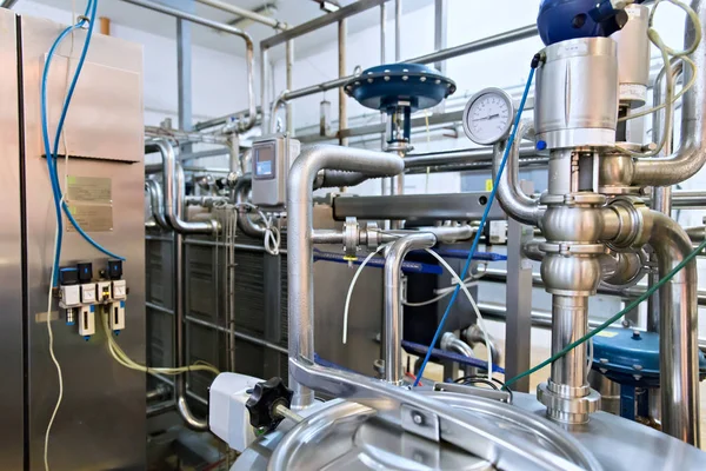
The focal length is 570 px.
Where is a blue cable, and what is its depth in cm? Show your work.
Location: (483, 220)
Endpoints: (417, 385), (537, 55)
Apparent size = sqrt((537 - 417)^2 + (385 - 55)^2) = 351 px
Actual size ≈ 75.5 cm
Depth = focal length * actual size / apparent size = 570 * 75.5 / 351 = 122.6 cm
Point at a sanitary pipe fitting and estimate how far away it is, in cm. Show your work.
Location: (570, 366)
Endpoints: (568, 296), (568, 423)
Apparent size = 423 - 296 = 127 px
Actual size ≈ 23.7 cm
Depth = focal length * actual size / apparent size = 570 * 23.7 / 127 = 106.4 cm
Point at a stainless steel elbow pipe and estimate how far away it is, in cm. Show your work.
Location: (304, 239)
Endpoints: (292, 404), (337, 147)
Apparent size = sqrt((337 - 292)^2 + (404 - 147)^2) = 261 px
Actual size ≈ 55.5 cm
Depth = focal length * actual size / apparent size = 570 * 55.5 / 261 = 121.2 cm
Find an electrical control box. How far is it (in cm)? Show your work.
Location: (272, 170)
Endpoints: (266, 210), (278, 134)
Apparent size = sqrt((278 - 266)^2 + (210 - 134)^2) = 77 px
Actual size ≈ 23.0 cm
Depth = focal length * actual size / apparent size = 570 * 23.0 / 77 = 170.3 cm
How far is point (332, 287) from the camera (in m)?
2.417
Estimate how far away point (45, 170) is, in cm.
189.8
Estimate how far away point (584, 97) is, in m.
1.000
